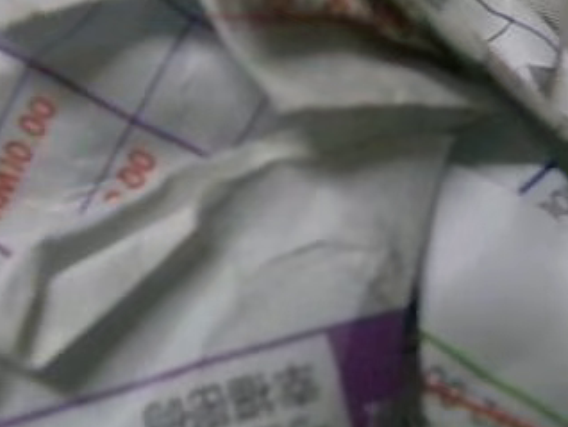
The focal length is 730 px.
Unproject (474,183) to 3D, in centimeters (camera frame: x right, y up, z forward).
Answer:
(1.6, 0.3, 6.3)

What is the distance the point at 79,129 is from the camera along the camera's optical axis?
0.062m

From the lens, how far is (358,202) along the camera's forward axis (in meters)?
0.061

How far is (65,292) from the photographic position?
0.198ft

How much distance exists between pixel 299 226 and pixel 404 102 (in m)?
0.015

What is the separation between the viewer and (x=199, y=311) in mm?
60

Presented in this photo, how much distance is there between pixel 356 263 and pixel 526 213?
0.050 feet

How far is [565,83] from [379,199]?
0.103 feet

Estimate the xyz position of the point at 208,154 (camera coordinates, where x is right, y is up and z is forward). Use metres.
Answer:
(-0.007, 0.005, 0.063)

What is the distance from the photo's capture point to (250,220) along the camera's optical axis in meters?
0.061

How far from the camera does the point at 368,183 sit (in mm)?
62

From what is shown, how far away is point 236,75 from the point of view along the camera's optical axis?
0.207 ft

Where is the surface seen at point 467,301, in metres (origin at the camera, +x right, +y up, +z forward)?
(0.015, -0.007, 0.060)

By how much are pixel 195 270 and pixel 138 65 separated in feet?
0.061

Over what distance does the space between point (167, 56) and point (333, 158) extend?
0.017 metres

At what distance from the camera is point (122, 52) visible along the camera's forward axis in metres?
0.062

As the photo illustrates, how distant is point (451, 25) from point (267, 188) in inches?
0.88

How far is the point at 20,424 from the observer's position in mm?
62
